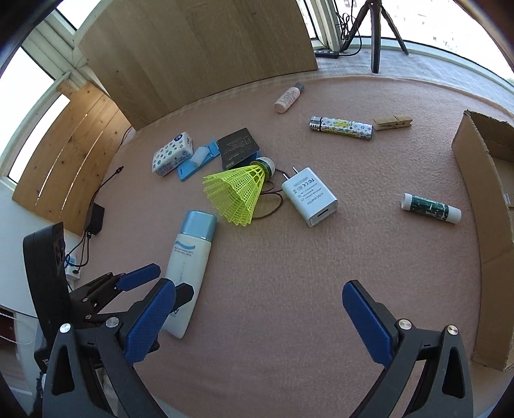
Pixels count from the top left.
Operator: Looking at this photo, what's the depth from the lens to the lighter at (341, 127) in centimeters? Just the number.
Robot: 20.0
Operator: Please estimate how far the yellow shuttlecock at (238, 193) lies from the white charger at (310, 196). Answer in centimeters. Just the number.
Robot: 6.5
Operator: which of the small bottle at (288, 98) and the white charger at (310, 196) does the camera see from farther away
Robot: small bottle
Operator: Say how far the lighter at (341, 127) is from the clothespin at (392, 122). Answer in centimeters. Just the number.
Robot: 7.1
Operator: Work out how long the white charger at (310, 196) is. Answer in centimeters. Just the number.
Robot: 5.0
